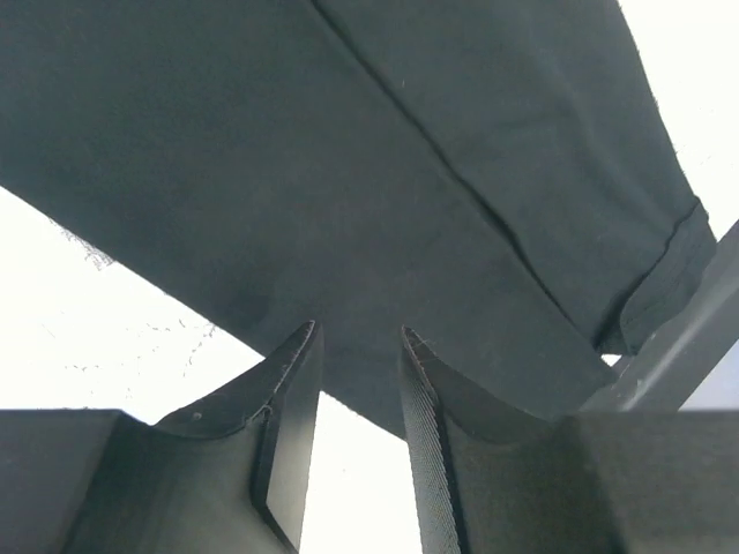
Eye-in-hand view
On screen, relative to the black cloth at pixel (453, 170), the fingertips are lower.
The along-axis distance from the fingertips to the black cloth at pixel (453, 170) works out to 104 millimetres.
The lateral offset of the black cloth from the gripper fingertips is 47 millimetres to the right.
